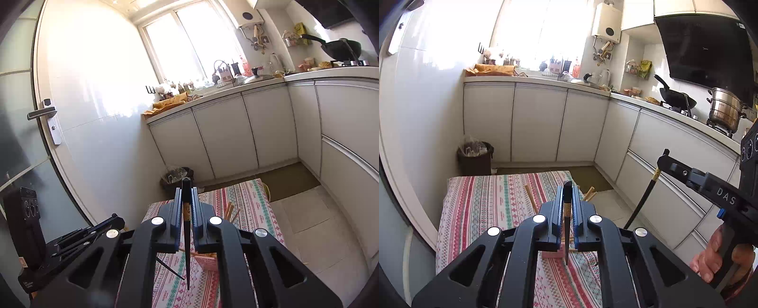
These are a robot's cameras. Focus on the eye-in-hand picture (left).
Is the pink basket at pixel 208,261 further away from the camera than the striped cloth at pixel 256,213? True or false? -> False
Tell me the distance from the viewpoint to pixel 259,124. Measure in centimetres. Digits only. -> 102.1
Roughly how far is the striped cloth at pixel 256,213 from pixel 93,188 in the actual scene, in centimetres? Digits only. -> 71.9
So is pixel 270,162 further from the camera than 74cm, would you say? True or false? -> True
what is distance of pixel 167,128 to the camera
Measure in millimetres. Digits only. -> 1188
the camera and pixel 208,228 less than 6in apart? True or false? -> True
